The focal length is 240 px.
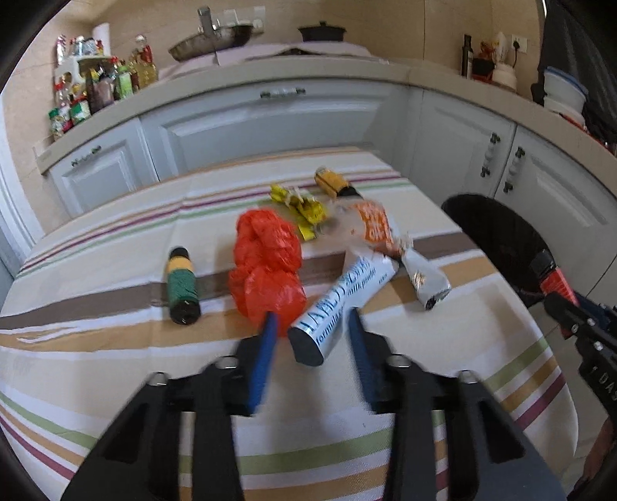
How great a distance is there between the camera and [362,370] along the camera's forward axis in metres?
0.081

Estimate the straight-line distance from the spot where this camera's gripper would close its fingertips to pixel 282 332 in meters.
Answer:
0.020

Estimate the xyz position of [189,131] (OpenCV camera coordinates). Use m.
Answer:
(-0.326, -0.339, 0.500)

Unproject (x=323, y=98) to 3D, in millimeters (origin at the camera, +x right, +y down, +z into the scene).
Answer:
(33, -448, 552)

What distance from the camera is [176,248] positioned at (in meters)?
0.177

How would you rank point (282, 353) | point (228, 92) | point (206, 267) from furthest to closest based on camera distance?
1. point (228, 92)
2. point (206, 267)
3. point (282, 353)

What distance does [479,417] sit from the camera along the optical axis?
45 mm

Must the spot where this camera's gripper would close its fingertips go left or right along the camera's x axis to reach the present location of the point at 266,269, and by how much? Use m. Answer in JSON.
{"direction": "left", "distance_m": 0.028}

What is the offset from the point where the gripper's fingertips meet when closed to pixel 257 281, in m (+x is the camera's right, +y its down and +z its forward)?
(-0.032, -0.021, 0.008)

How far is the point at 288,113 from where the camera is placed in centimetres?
55.9

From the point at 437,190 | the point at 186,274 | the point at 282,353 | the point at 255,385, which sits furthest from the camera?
the point at 437,190

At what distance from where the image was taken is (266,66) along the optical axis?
43.3 centimetres

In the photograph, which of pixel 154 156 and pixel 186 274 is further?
pixel 154 156

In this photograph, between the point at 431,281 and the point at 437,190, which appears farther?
the point at 437,190

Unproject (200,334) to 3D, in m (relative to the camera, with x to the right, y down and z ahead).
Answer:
(-0.075, 0.051, 0.142)

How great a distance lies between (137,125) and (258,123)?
0.342m

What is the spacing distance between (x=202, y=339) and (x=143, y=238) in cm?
16.0

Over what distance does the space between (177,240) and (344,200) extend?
0.547 ft

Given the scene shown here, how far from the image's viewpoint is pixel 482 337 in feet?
0.426

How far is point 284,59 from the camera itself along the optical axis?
431 mm

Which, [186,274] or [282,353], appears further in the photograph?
[186,274]

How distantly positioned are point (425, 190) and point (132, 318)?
80.3 centimetres

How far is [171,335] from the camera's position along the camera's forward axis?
0.139 meters

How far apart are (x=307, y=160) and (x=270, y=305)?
268 millimetres

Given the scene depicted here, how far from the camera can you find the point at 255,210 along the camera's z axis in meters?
0.170

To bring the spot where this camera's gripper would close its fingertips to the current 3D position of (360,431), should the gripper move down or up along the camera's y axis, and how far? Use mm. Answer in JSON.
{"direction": "down", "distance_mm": 57}

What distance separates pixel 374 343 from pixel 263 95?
0.614 meters
